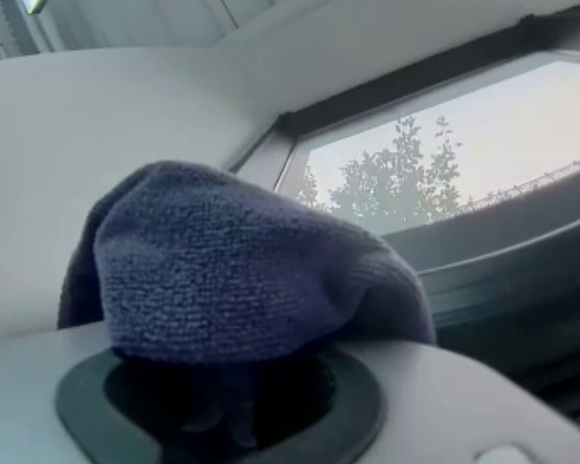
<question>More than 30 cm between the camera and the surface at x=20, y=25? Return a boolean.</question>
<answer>true</answer>
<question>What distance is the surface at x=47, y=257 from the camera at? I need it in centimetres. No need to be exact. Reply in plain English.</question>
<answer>Close to 16 cm.</answer>
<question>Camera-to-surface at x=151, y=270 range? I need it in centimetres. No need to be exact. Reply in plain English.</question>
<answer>Roughly 6 cm.</answer>
